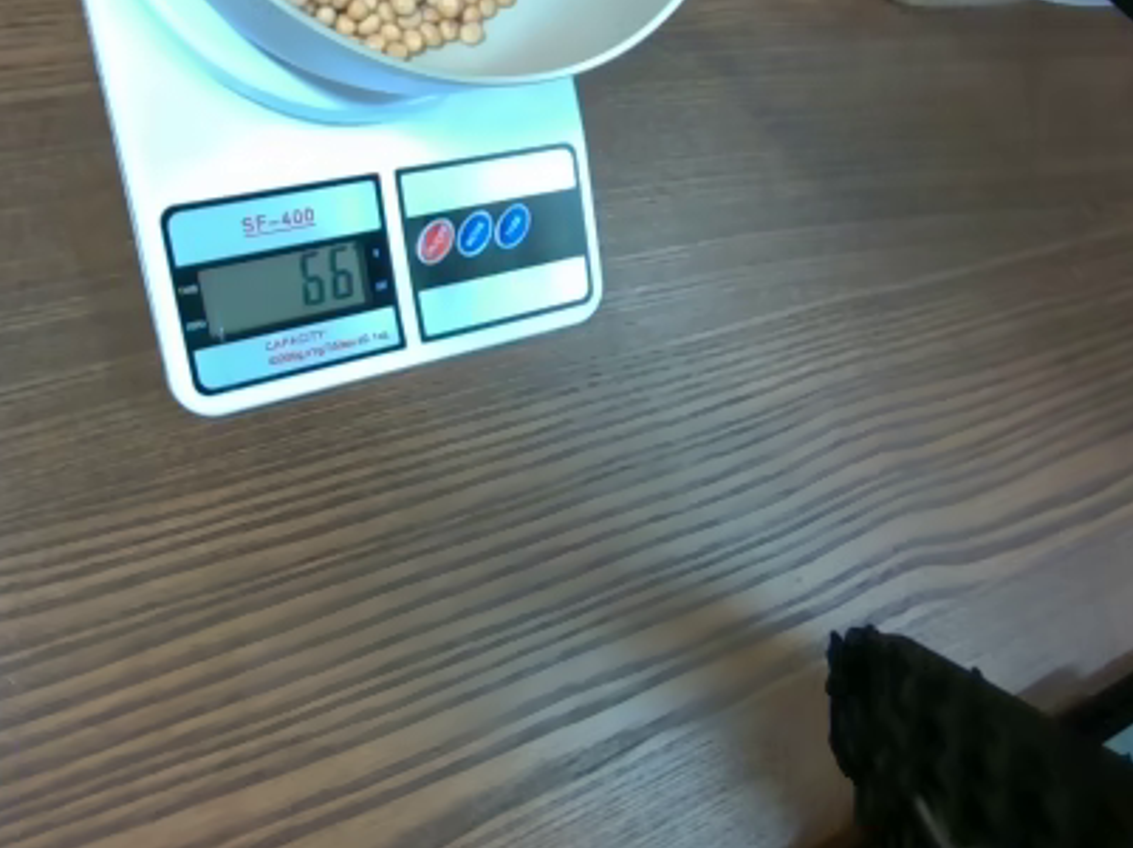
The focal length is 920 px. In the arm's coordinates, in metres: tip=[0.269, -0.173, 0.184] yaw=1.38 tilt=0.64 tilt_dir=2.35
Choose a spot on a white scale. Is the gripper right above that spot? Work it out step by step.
White scale: at (365, 227)
Where the gripper would land: (174, 489)
Offset right in the picture ≈ 0.053 m
Offset up in the picture ≈ 0.080 m
Picture right, in the arm's axes = (cos(yaw), sin(yaw)) = (cos(1.38), sin(1.38)) = (0.190, 0.982)
Picture up, in the arm's axes = (-sin(yaw), cos(yaw)) = (-0.982, 0.190)
Move = offset right × picture right + offset up × picture up = 0.053 × (0.190, 0.982) + 0.080 × (-0.982, 0.190) = (-0.068, 0.067) m
Target = tip + move = (0.269, -0.173) + (-0.068, 0.067) = (0.201, -0.106) m
Distance to move = √((-0.068)² + 0.067²) = 0.095 m
Lined up (within 0.02 m)? 0.095 ≥ 0.02, so no
